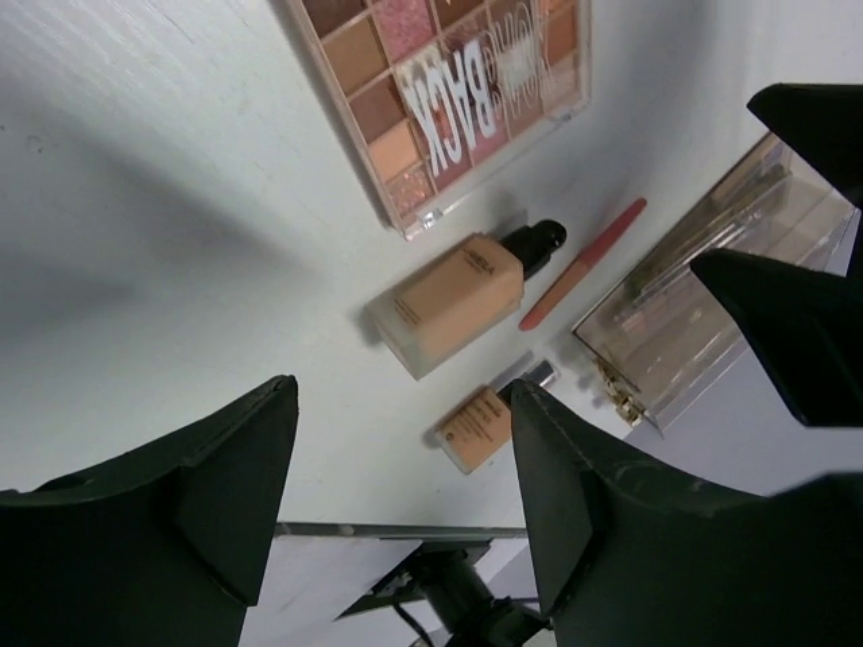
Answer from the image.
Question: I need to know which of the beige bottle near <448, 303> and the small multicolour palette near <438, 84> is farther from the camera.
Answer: the beige bottle

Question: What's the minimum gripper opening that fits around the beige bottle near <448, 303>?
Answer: 4.0 cm

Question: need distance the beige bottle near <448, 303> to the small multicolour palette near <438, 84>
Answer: 9.2 cm

